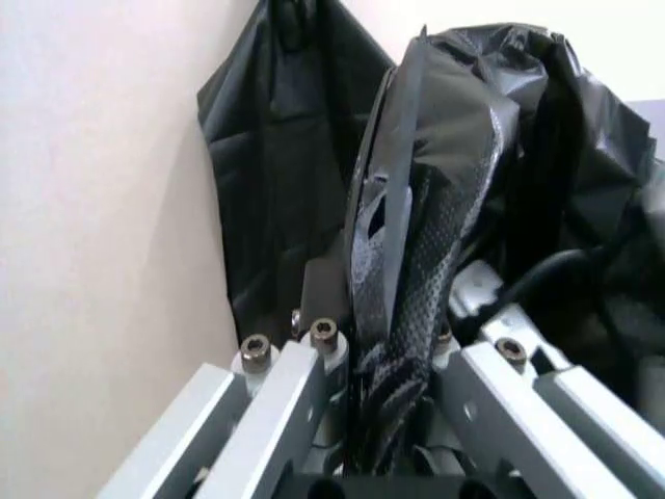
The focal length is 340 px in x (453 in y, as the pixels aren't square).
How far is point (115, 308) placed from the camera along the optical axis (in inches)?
14.34

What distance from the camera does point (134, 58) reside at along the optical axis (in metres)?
0.334

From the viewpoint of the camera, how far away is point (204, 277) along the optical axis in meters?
0.405

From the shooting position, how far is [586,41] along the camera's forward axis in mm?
699

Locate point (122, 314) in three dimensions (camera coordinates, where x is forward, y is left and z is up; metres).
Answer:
(0.368, 0.230, -0.049)

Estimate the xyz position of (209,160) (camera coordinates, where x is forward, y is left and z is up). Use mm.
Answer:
(386, 140, 81)

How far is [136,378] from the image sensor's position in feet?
1.268

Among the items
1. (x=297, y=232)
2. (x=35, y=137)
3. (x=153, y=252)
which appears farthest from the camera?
(x=297, y=232)

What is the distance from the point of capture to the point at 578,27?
26.62 inches

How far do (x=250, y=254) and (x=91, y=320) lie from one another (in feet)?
0.574

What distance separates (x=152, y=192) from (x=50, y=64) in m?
0.117

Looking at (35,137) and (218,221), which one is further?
(218,221)

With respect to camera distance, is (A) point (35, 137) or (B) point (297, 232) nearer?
(A) point (35, 137)

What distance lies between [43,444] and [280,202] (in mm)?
317

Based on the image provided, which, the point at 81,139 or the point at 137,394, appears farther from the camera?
the point at 137,394

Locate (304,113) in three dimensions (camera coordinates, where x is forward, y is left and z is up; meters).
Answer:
(0.416, 0.032, 0.130)

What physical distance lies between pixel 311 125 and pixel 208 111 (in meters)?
0.141

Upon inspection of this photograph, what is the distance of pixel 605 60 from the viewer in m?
0.738

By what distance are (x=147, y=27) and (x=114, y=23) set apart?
28mm

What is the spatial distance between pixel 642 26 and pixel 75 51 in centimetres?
99.0

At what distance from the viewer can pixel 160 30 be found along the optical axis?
1.116 feet

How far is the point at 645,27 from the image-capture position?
699 mm

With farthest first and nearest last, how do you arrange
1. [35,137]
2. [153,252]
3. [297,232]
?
1. [297,232]
2. [153,252]
3. [35,137]
